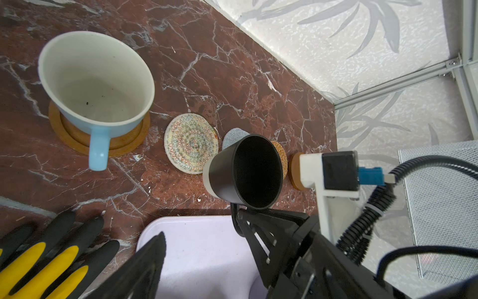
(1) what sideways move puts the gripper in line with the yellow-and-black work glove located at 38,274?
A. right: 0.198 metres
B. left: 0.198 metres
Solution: B
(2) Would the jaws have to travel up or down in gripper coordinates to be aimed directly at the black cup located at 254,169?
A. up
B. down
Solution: B
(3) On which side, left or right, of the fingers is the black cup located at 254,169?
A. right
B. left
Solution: A
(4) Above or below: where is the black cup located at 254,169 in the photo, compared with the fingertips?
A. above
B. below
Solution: A
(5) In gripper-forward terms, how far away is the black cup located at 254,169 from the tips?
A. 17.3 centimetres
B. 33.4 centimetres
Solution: A
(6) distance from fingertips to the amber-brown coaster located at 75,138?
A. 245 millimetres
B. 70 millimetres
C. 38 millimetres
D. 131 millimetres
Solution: A
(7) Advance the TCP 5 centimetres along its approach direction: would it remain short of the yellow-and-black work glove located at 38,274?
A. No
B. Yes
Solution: A
